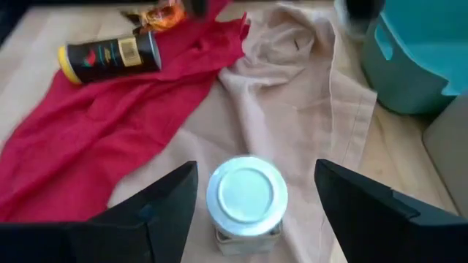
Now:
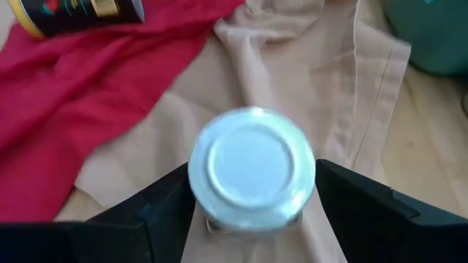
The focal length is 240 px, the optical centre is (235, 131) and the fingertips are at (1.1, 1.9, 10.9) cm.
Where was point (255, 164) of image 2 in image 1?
[250, 194]
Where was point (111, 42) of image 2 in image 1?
[135, 88]
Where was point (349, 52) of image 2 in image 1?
[327, 99]
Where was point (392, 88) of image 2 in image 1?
[363, 126]
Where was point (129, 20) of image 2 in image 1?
[149, 70]
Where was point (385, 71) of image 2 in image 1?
[357, 112]
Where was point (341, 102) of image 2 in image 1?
[321, 139]
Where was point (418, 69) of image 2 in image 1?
[387, 109]
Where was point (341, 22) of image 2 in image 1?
[321, 73]
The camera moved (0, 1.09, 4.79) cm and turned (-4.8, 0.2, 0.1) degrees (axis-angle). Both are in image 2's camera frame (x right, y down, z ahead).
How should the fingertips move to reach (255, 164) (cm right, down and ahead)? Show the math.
In image 1: (250, 194)
Lens distortion: small
Without the rotation = (250, 194) rotated by (4.8, -0.2, -0.1) degrees = (249, 173)
Parallax in y = 173 - 164 = 9 px, too small to triangulate
Depth ≈ 8.1 cm
Right of the camera = (x - centre x) × depth / focal length = (255 - 235) × 8.1 / 240 = 0.7 cm
Down from the camera = (y - centre y) × depth / focal length = (164 - 131) × 8.1 / 240 = 1.1 cm
From the fingertips = (right, down, depth) - fingertips = (0.7, 1.1, 8.1) - (1.1, 1.9, 10.9) = (-0.4, -0.8, -2.8) cm
Between the fingers? maybe
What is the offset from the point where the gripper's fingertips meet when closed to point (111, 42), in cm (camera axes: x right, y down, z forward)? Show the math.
In image 1: (135, 88)
Lens distortion: small
Without the rotation = (135, 88) rotated by (4.8, -0.2, -0.1) degrees = (132, 67)
Parallax in y = 67 - 42 = 25 px
Pixels from centre = 67 - 131 = -64 px
Depth = (focal length × move down - pixels from centre × move ahead) / parallax = (240 × 1.09 - (-64) × 4.79) / 25 = (261.6 - (-306.56)) / 25 = 568.16 / 25 = 22.7 cm
Right of the camera ≈ -11.8 cm
Down from the camera ≈ -8.6 cm
From the fingertips = (right, down, depth) - fingertips = (-11.8, -8.6, 22.7) - (1.1, 1.9, 10.9) = (-12.9, -10.5, 11.8) cm
Between the fingers? no
